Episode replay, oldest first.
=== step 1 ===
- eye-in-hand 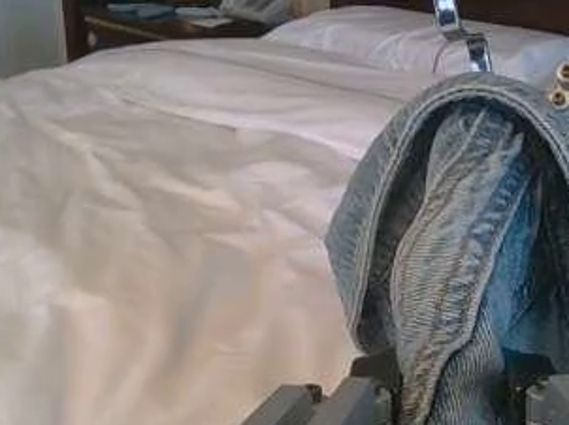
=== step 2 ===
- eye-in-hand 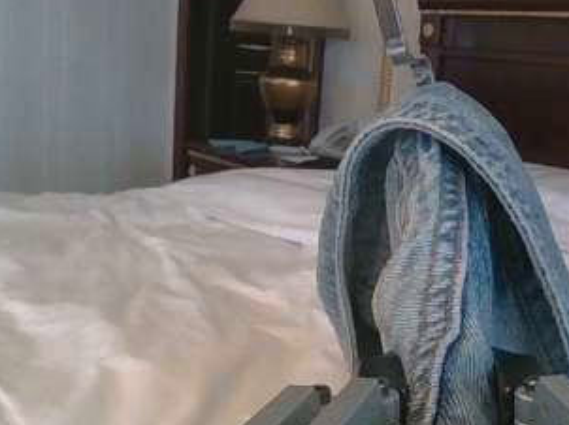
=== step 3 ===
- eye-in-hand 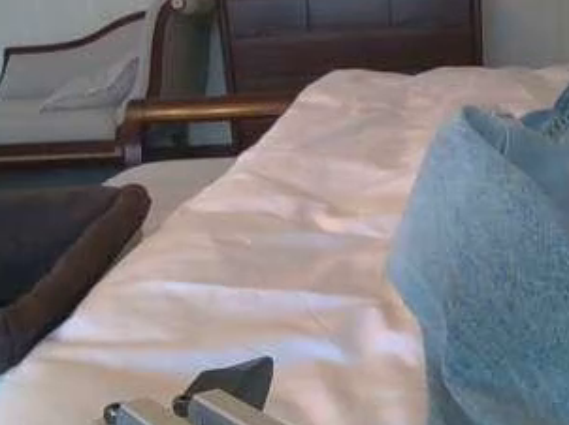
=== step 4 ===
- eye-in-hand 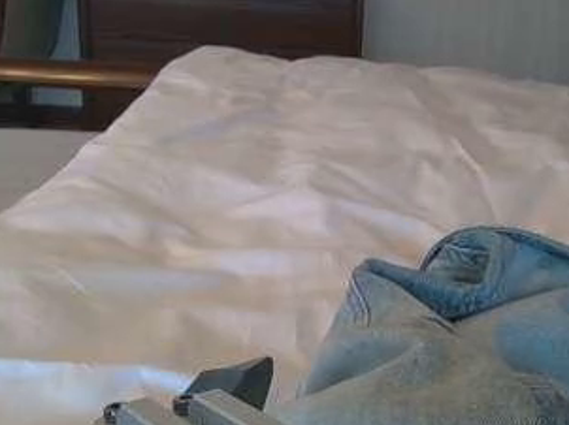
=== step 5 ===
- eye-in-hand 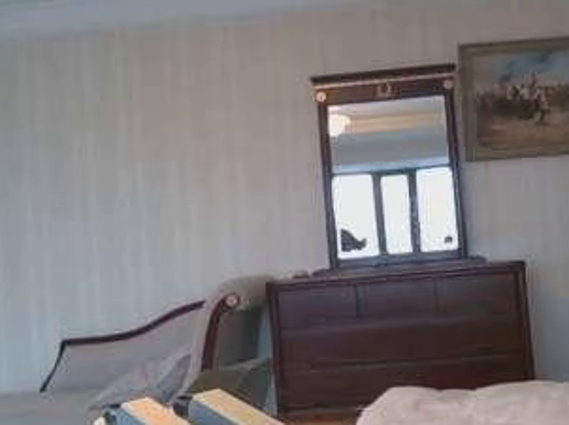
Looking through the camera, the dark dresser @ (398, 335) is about 3.239 m away.
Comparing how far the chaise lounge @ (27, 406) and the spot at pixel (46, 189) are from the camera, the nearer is the chaise lounge @ (27, 406).
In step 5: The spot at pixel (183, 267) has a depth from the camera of 3.921 m.
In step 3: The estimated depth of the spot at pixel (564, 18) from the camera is 3.503 m.
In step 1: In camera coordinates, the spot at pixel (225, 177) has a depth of 0.992 m.
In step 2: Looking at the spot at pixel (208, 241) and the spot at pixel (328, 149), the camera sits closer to the spot at pixel (208, 241).
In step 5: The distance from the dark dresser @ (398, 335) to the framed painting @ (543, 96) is 1.430 m.
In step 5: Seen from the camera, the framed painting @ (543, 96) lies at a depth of 3.601 m.
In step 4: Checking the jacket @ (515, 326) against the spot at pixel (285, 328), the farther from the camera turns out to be the spot at pixel (285, 328).
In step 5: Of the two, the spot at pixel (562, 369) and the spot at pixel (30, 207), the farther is the spot at pixel (30, 207).
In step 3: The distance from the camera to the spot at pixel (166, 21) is 3.071 m.
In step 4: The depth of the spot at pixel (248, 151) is 0.873 m.
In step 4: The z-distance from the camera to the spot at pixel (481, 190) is 0.779 m.
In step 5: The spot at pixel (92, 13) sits 4.040 m from the camera.
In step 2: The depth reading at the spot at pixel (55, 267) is 1.089 m.
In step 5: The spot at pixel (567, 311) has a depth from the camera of 3.549 m.
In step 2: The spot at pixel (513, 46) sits 2.155 m from the camera.
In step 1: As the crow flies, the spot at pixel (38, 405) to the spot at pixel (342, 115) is 0.677 m.
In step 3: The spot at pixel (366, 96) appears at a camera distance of 1.435 m.
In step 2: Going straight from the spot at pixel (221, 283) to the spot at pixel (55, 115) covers 2.732 m.
